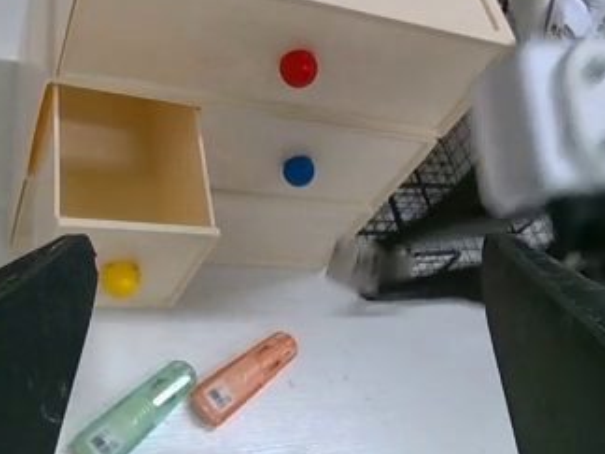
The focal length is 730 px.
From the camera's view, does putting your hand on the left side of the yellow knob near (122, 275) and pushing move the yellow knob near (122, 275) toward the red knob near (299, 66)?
yes
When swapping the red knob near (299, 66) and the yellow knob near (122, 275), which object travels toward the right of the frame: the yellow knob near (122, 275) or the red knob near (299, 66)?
the yellow knob
